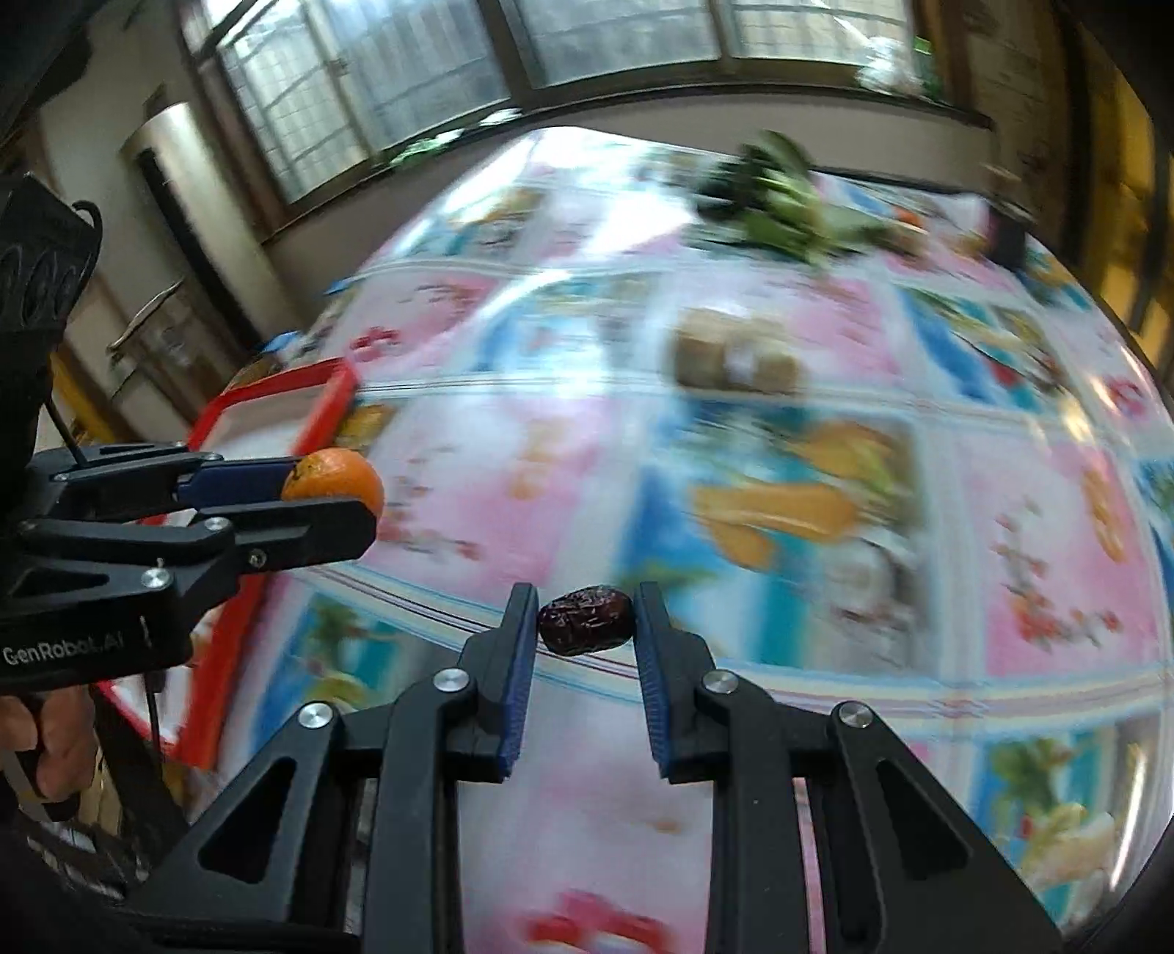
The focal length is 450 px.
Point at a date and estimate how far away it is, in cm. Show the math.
Pixel: (585, 621)
Endpoints: (578, 589), (593, 653)
Size in the image = sqrt((593 - 578)^2 + (653 - 589)^2) = 66 px
True size: about 1.8 cm
Depth = focal length * true size / size in the image = 450 * 1.8 / 66 = 12.3 cm
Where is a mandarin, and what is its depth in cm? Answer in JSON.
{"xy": [334, 474], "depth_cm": 12.1}
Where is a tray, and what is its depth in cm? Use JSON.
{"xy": [294, 412], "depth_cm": 33.0}
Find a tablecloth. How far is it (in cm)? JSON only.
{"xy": [808, 441], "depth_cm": 18.7}
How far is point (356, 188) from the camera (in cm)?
125.6
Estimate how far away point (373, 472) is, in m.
0.131
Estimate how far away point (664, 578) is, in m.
0.167
